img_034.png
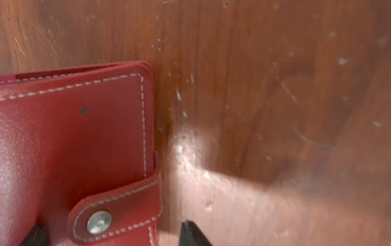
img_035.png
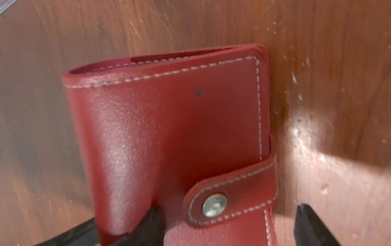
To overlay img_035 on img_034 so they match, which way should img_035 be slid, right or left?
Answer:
left
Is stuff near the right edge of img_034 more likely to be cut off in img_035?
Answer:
yes
